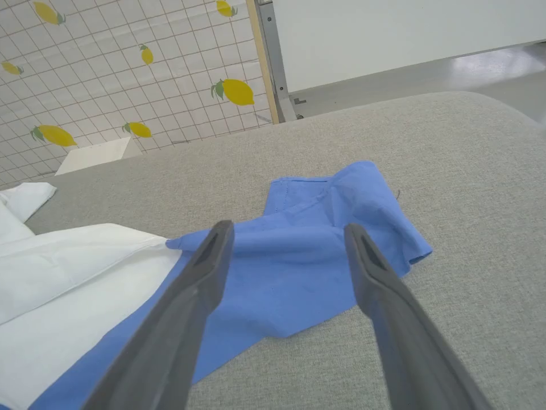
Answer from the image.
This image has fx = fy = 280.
Question: Pixel (x=391, y=233) vs pixel (x=238, y=42), which is nearer the lens? Format: JSON
Answer: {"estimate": "pixel (x=391, y=233)"}

Question: Measured from the camera, is pixel (x=256, y=123) farther than pixel (x=50, y=336)? Format: JSON
Answer: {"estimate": true}

Question: So how far away from us is pixel (x=356, y=374) in this picture? Measure in inches. Format: JSON
Answer: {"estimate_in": 6.8}

Question: closer one? pixel (x=364, y=388) / pixel (x=498, y=198)
Format: JSON
Answer: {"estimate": "pixel (x=364, y=388)"}

